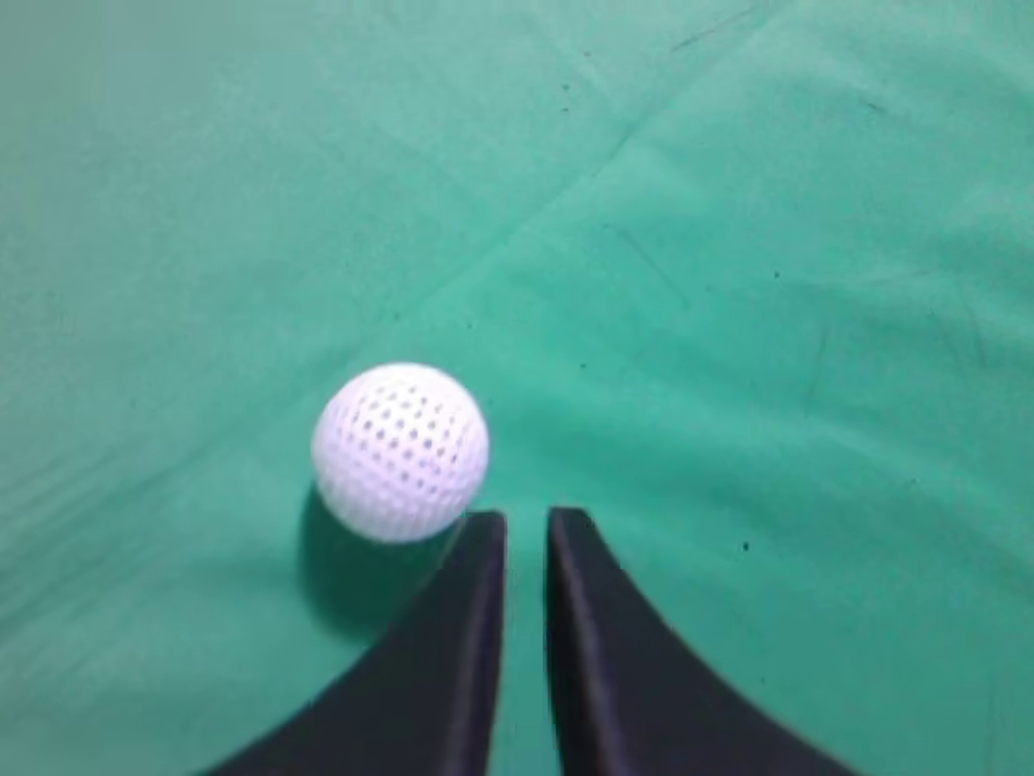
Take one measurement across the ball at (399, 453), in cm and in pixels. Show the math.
Real size ≈ 3.9 cm
Edges: (336, 517), (465, 388)
Apparent size = √((465 - 336)² + (517 - 388)²) = 182 px
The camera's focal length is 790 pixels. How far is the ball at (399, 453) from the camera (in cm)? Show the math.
Distance from the camera = focal length · real size / apparent size = 790 · 3.9 / 182 = 16.9 cm
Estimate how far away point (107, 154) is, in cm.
20.5
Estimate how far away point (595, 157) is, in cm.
21.8
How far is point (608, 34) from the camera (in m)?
0.22
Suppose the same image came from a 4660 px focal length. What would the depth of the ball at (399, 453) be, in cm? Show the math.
Distance from the camera = focal length · real size / apparent size = 4660 · 3.9 / 182 = 99.9 cm
